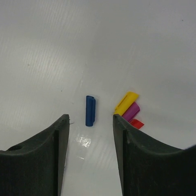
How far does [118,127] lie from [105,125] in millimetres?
111

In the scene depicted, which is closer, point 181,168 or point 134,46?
point 181,168

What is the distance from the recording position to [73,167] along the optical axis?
0.784 feet

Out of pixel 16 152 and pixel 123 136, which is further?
pixel 123 136

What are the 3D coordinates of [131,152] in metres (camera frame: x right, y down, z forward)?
(0.017, 0.027, 0.080)

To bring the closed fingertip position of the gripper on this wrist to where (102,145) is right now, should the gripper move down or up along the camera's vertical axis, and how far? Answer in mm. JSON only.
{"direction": "down", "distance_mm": 51}

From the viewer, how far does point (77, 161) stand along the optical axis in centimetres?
23.7

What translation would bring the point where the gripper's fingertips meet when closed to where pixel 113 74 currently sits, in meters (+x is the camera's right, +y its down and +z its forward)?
(0.027, -0.050, 0.069)

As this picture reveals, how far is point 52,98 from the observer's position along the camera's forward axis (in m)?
0.229

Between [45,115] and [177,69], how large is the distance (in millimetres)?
193

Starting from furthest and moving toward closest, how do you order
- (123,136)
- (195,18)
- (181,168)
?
(195,18), (123,136), (181,168)

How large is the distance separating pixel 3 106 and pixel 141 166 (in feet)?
0.770

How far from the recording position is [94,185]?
0.788 feet

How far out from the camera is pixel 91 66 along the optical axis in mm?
219

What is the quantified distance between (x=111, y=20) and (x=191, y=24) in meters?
0.101

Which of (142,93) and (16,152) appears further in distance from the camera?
(142,93)

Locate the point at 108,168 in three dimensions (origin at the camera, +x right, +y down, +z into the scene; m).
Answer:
(0.015, 0.105, 0.235)

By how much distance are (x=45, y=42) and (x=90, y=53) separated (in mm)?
65

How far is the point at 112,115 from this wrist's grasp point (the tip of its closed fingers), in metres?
0.081

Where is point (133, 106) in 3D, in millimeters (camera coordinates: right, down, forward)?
(47, 11, 214)

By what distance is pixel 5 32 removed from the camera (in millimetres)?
222

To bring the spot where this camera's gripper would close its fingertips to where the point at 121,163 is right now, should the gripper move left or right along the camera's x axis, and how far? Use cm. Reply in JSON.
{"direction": "right", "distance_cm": 2.3}

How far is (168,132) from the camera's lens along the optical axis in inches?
8.77

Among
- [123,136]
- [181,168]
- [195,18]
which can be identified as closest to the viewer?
[181,168]

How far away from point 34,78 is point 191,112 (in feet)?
0.730

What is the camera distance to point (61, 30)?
21.6 centimetres

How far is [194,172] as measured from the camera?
1.46 inches
